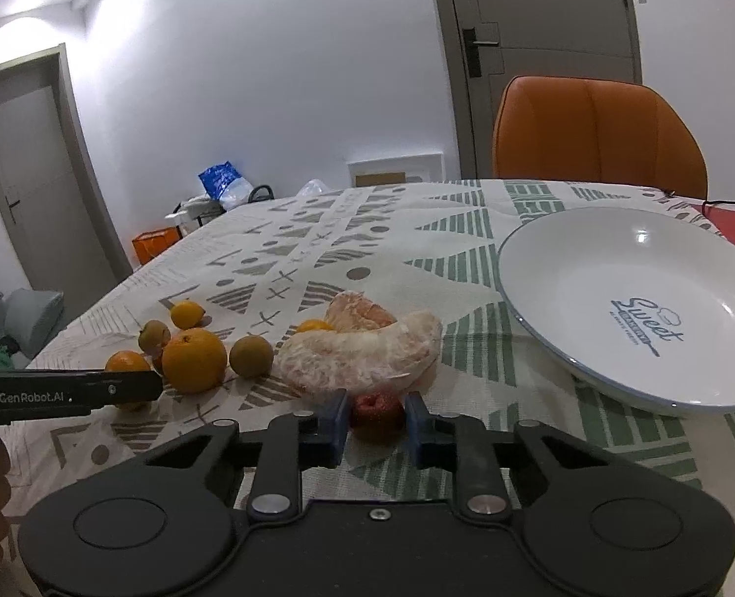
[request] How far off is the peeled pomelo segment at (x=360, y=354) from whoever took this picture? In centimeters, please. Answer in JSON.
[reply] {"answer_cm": 18.3}
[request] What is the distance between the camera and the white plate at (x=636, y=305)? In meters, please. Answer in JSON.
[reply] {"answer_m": 0.191}
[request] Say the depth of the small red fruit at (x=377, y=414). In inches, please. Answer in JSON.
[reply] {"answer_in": 5.0}
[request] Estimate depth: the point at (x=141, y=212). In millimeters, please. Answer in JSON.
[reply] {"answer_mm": 2283}
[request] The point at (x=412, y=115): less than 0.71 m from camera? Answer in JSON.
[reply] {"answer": false}
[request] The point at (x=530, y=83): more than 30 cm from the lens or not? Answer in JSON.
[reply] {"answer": true}
